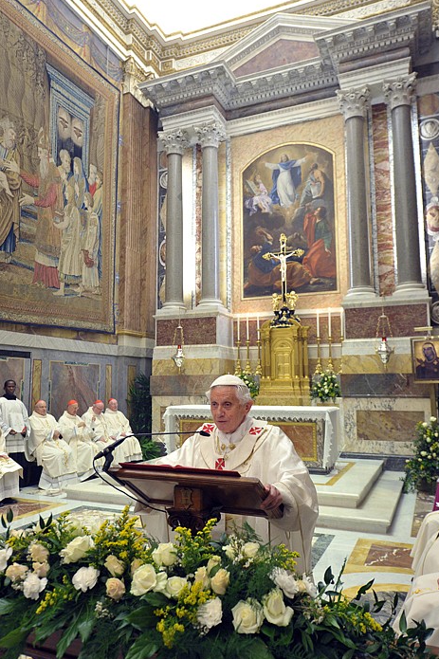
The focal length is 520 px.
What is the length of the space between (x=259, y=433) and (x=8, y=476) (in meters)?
5.67

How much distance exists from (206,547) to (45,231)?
990 cm

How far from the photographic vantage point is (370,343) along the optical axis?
410 inches

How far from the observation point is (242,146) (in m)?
13.3

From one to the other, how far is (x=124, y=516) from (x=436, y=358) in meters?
8.05

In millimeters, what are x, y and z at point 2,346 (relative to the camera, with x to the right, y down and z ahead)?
(-3915, 308, 9402)

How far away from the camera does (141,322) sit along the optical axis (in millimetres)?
13424

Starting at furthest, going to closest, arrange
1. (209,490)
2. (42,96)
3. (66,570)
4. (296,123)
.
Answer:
1. (296,123)
2. (42,96)
3. (209,490)
4. (66,570)

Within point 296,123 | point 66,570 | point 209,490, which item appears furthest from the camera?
point 296,123

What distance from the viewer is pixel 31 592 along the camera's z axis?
186cm

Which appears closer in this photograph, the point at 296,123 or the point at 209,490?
the point at 209,490

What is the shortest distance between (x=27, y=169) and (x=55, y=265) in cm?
196

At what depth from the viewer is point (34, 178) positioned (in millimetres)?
10438

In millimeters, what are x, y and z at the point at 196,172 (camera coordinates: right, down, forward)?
(-589, -4074, 13489)

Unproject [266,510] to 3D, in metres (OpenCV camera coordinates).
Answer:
(0.22, 0.83, 2.40)

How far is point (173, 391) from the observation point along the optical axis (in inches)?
472

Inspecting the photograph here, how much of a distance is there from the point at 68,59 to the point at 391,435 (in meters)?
10.5

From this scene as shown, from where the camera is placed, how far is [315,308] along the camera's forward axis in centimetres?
1201

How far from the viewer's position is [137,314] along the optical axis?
13.3 meters

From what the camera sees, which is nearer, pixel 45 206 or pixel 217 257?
pixel 45 206

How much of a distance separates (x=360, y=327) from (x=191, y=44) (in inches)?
372

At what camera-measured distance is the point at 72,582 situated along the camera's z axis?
1.85 meters
